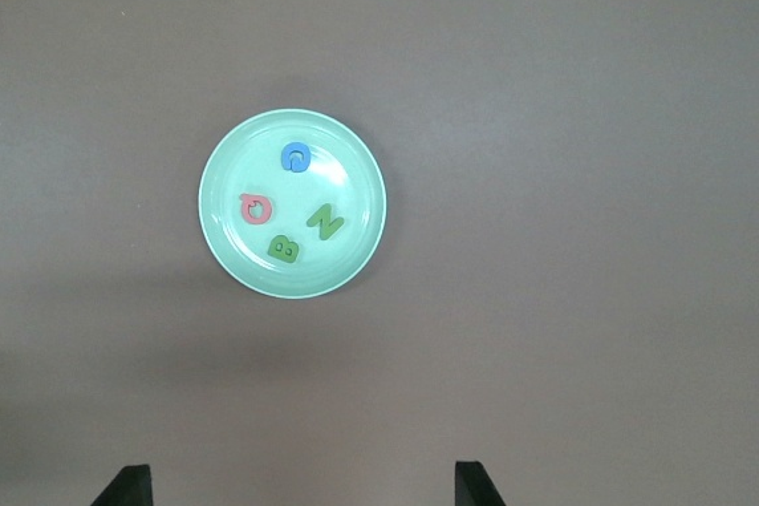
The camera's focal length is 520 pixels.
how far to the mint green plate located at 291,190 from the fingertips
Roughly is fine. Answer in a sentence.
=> The separation between the fingertips and the mint green plate located at 291,190 measures 43cm.
